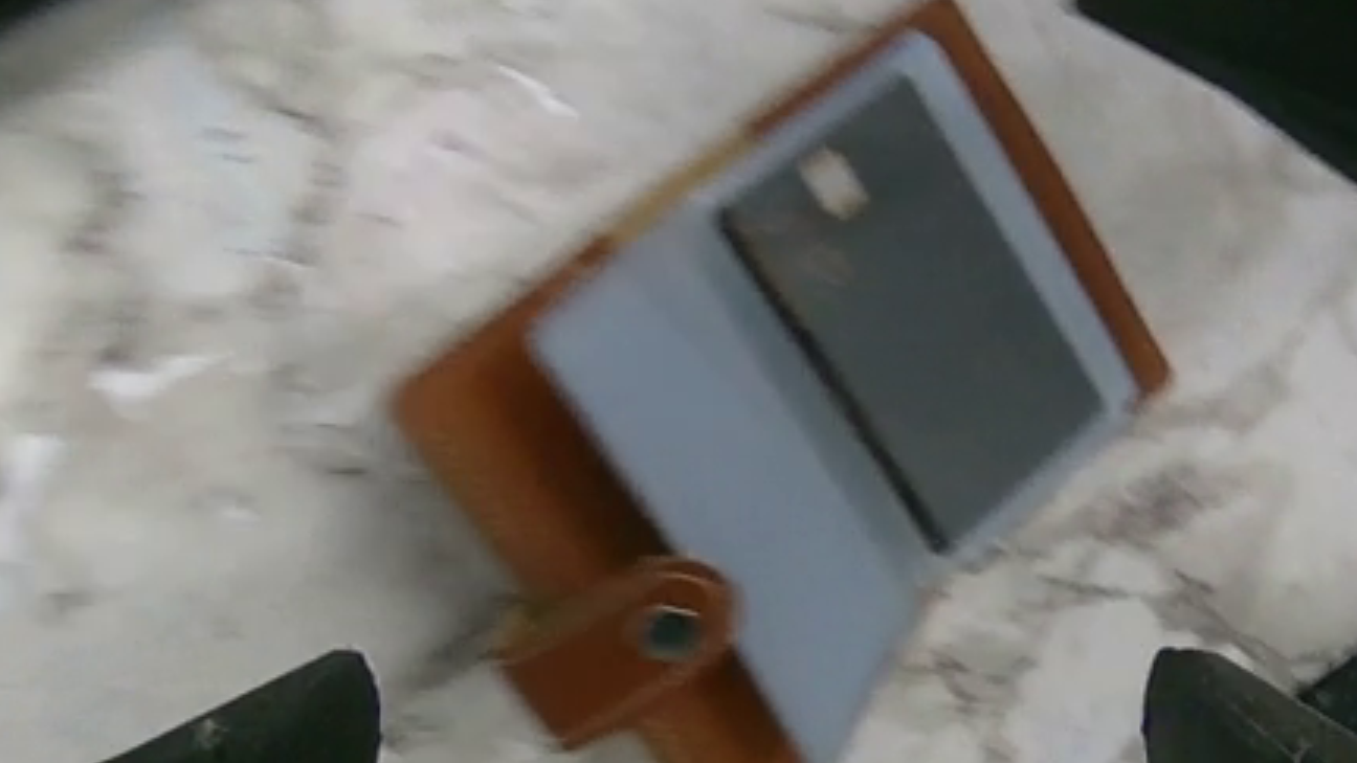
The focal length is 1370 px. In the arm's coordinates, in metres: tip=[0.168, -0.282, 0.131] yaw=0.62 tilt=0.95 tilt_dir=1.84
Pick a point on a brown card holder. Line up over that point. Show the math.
Brown card holder: pixel (614, 642)
Where the gripper would land: (581, 625)
Error right in the image ~ 0.004 m
Error up in the image ~ -0.003 m
Image right, in the arm's axes = (cos(yaw), sin(yaw)) = (cos(0.62), sin(0.62)) = (0.814, 0.581)
Image up, in the arm's axes = (-sin(yaw), cos(yaw)) = (-0.581, 0.814)
Move = error right * image right + error up * image up = 0.004 * (0.814, 0.581) + (-0.003) * (-0.581, 0.814) = (0.005, 0.000) m
Goal = tip + move = (0.168, -0.282) + (0.005, 0.000) = (0.173, -0.282) m
Distance to move = sqrt(0.005**2 + 0.000**2) = 0.005 m
Lined up already (within 0.02 m)? 0.005 < 0.02, so yes
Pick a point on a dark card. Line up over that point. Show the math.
Dark card: pixel (865, 233)
Where the gripper would land: (581, 625)
Error right in the image ~ 0.068 m
Error up in the image ~ 0.072 m
Image right, in the arm's axes = (cos(yaw), sin(yaw)) = (cos(0.62), sin(0.62)) = (0.814, 0.581)
Image up, in the arm's axes = (-sin(yaw), cos(yaw)) = (-0.581, 0.814)
Move = error right * image right + error up * image up = 0.068 * (0.814, 0.581) + 0.072 * (-0.581, 0.814) = (0.014, 0.098) m
Goal = tip + move = (0.168, -0.282) + (0.014, 0.098) = (0.182, -0.184) m
Distance to move = sqrt(0.014**2 + 0.098**2) = 0.099 m
Lined up already (within 0.02 m)? 0.099 >= 0.02, so no
